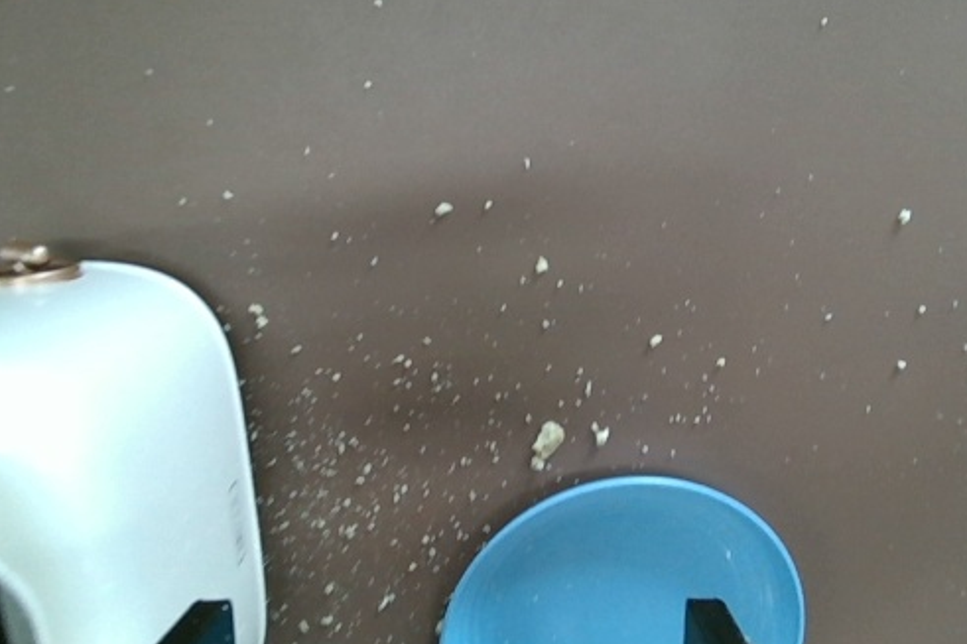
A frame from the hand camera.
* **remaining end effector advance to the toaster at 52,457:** 4.8 cm
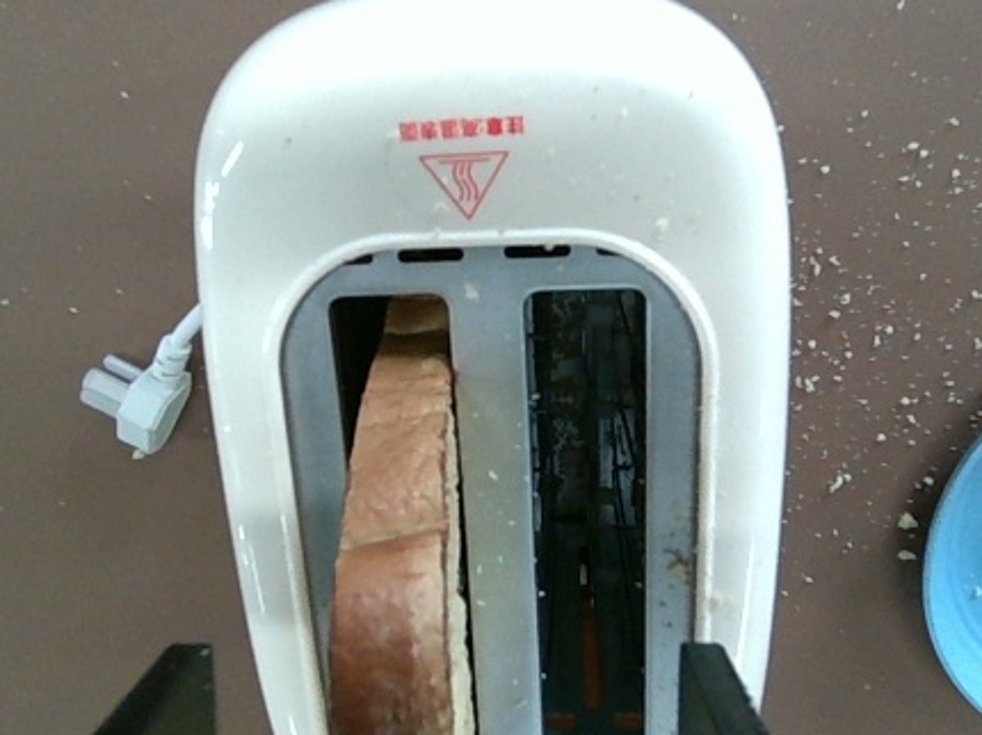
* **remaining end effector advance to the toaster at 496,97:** 1.1 cm
